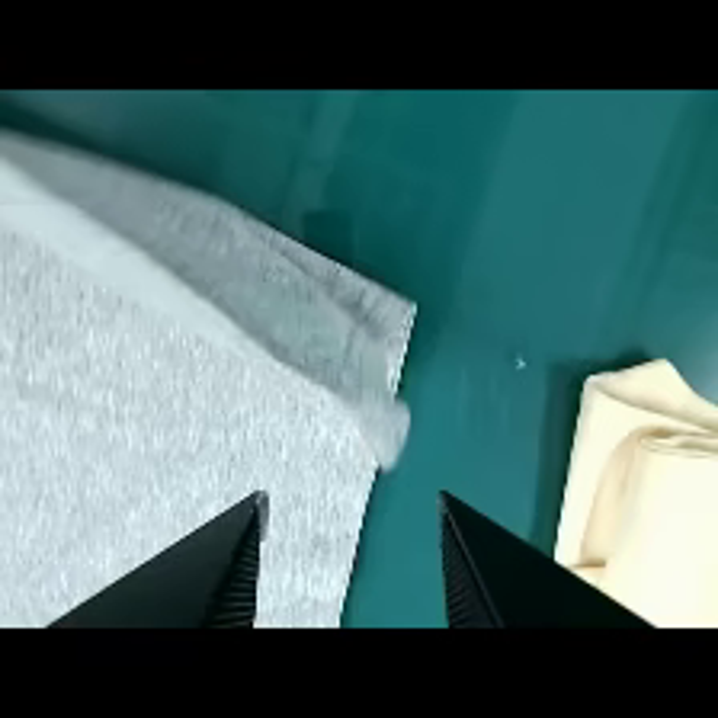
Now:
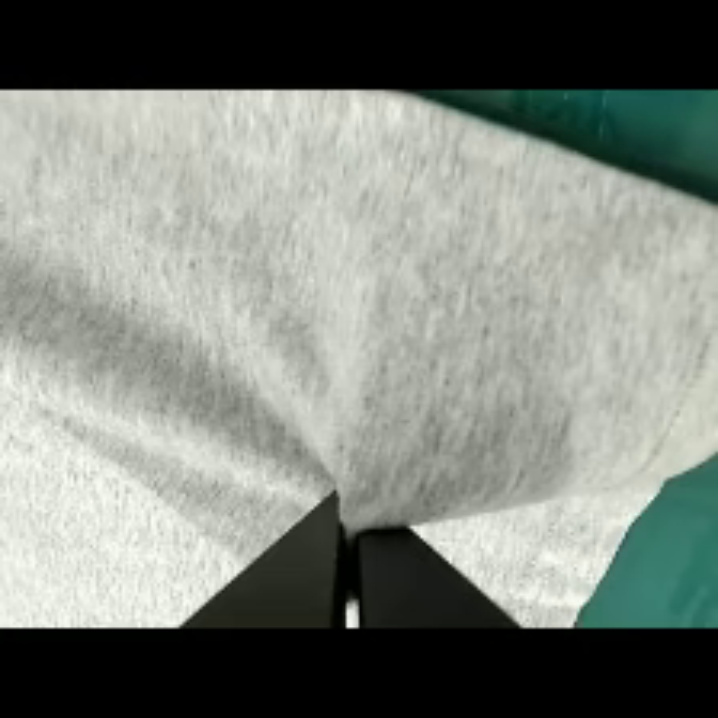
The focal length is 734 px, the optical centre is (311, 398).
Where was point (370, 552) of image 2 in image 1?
on the gripper
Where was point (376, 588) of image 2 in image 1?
on the gripper
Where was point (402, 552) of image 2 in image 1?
on the gripper
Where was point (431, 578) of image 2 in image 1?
on the gripper
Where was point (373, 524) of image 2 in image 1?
on the gripper
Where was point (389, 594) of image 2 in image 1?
on the gripper
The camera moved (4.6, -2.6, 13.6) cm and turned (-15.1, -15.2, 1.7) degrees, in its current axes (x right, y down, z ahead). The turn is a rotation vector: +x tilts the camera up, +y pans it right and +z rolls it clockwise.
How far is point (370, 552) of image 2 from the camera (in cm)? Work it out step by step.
Match in image 1: it moves with the camera, so can't triangulate
Depth ≈ 13.3 cm
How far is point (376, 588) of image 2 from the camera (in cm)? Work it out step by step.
Match in image 1: it moves with the camera, so can't triangulate
Depth ≈ 12.2 cm
